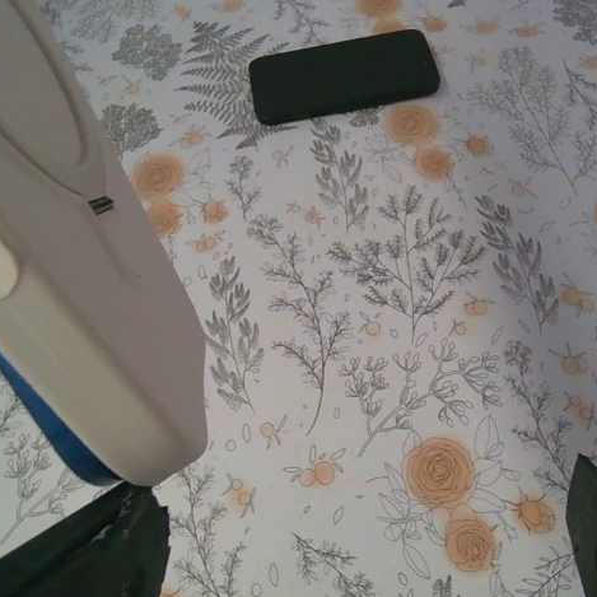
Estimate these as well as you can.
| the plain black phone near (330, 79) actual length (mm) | 147 |
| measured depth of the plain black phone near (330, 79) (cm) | 43.2 |
